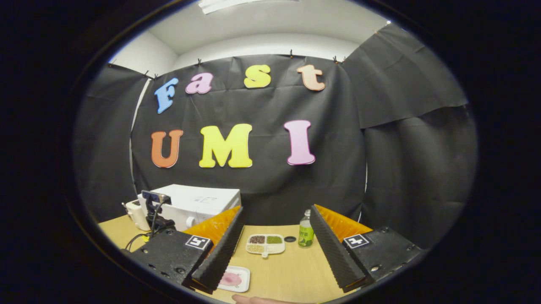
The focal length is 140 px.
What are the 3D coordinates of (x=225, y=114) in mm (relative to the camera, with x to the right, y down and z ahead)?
(-293, -279, 773)

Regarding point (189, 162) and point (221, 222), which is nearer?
point (221, 222)

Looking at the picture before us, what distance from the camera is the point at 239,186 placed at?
73.4cm

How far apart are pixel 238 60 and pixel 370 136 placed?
1131 millimetres

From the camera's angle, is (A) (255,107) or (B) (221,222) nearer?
(B) (221,222)

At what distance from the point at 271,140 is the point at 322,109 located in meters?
0.380

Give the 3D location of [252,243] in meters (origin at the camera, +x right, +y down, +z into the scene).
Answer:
(-0.083, 0.429, 0.447)

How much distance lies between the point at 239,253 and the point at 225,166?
21.14 inches

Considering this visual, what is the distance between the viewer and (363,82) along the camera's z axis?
1.969 ft

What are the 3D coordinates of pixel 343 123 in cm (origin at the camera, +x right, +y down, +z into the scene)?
(44.8, -22.0, 73.9)

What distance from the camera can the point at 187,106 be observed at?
751mm

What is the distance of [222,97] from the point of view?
2.574 ft

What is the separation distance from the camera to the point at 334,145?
73.8 cm

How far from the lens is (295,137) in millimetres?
745

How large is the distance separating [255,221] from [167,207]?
1.710ft

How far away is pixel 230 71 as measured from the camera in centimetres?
78.6

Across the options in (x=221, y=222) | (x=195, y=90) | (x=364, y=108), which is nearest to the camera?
(x=221, y=222)

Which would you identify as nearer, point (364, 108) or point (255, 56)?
point (364, 108)

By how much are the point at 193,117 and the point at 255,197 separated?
70.6 centimetres

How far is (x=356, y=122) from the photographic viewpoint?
72.9 centimetres

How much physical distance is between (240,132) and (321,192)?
0.621m

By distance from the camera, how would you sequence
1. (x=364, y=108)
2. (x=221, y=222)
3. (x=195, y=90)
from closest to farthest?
(x=221, y=222), (x=364, y=108), (x=195, y=90)

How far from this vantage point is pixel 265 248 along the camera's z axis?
40.9 cm
